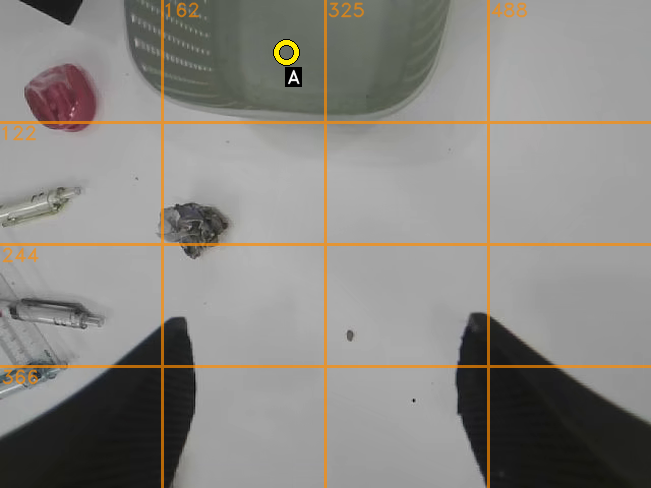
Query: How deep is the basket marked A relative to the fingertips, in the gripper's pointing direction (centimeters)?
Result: About 23.5 centimeters.
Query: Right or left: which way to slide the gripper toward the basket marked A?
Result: Left.
